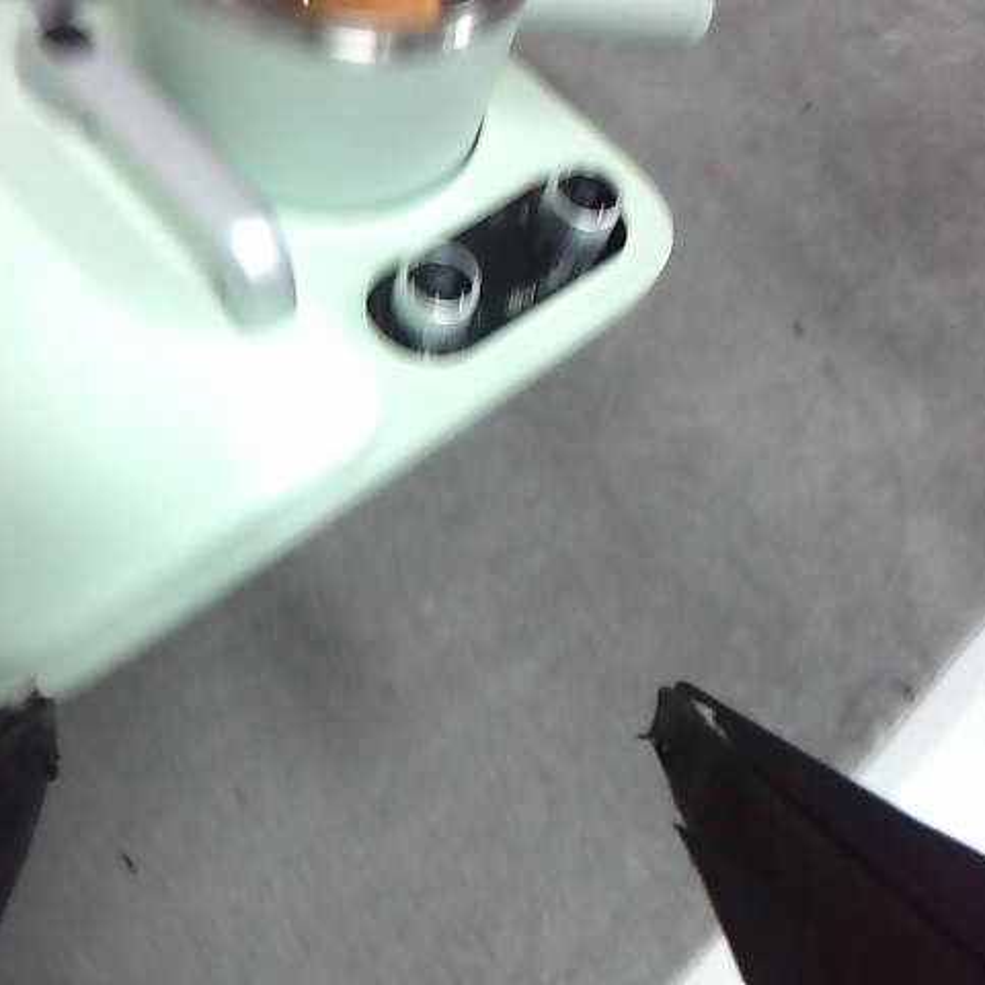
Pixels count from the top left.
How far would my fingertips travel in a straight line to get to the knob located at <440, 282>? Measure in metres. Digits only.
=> 0.263
